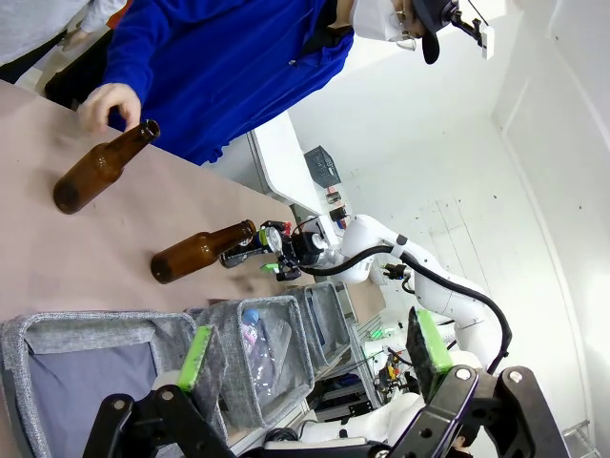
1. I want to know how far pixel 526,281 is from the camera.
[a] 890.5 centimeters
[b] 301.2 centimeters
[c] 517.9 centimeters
[b] 301.2 centimeters
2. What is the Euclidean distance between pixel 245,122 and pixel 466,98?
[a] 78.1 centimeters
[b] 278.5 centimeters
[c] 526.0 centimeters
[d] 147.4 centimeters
[b] 278.5 centimeters
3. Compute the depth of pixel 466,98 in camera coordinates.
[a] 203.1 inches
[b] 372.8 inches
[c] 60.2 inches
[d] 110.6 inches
[d] 110.6 inches
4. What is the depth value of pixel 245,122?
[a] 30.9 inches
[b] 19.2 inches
[a] 30.9 inches
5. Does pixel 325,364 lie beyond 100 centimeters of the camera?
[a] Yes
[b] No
[b] No
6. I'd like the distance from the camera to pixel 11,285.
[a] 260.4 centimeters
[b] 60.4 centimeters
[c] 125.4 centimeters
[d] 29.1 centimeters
[d] 29.1 centimeters
